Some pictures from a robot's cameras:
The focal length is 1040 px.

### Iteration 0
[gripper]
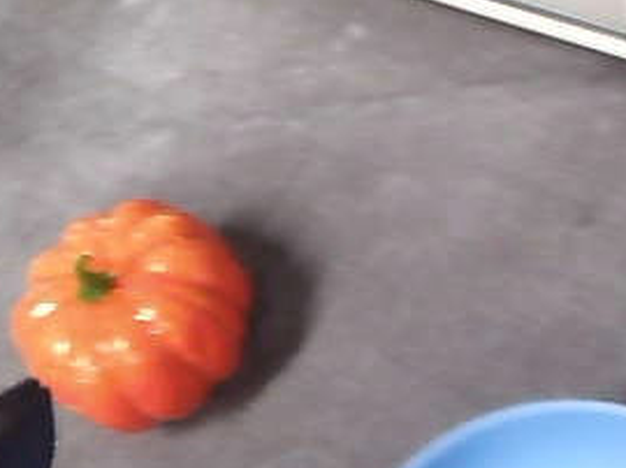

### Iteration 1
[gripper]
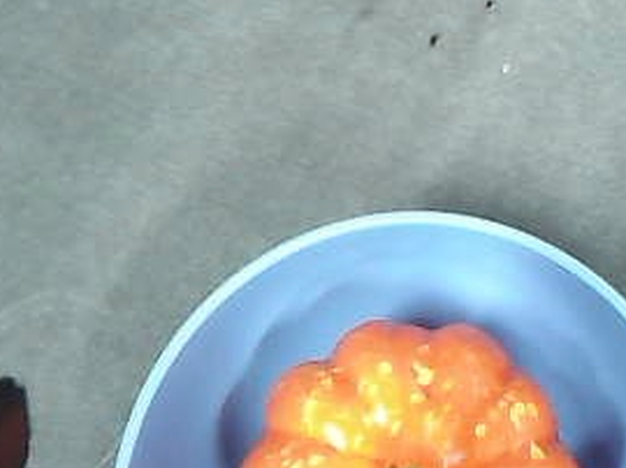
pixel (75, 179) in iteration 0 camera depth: 48.2 cm

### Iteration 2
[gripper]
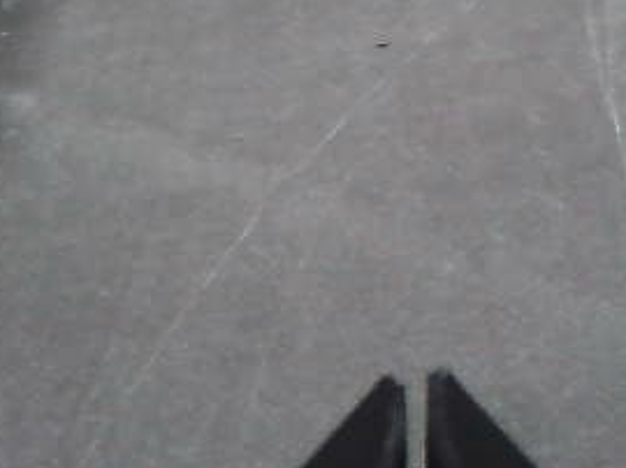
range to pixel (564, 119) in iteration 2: 38.5 cm
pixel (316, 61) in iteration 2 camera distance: 44.1 cm
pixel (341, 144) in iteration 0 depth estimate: 43.2 cm
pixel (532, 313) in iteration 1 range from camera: 27.9 cm
